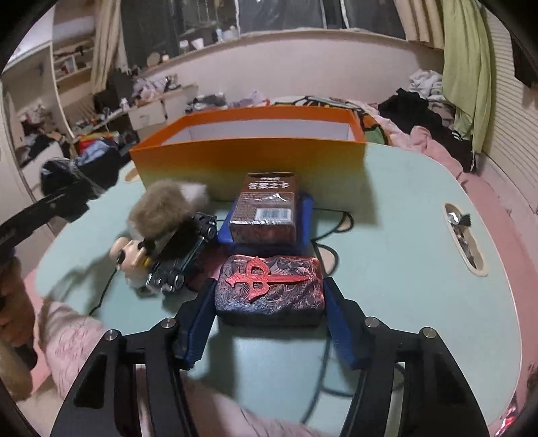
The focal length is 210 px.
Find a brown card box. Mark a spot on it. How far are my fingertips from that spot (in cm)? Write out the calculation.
Where the fingertips would meet: pixel (270, 285), depth ≈ 12.9 cm
Brown card box: pixel (264, 216), depth ≈ 12.6 cm
Forward = object depth − fingertip depth = 12.6 − 12.9 = -0.3 cm
Right of the fingertips ≈ -0.4 cm
Down from the fingertips ≈ -4.4 cm
Straight-line distance = √(forward² + right² + down²) = √((-0.3)² + (-0.4)² + (-4.4)²) = 4.4 cm
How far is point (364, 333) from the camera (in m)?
0.07
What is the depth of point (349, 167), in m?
0.15
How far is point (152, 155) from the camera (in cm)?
18.2
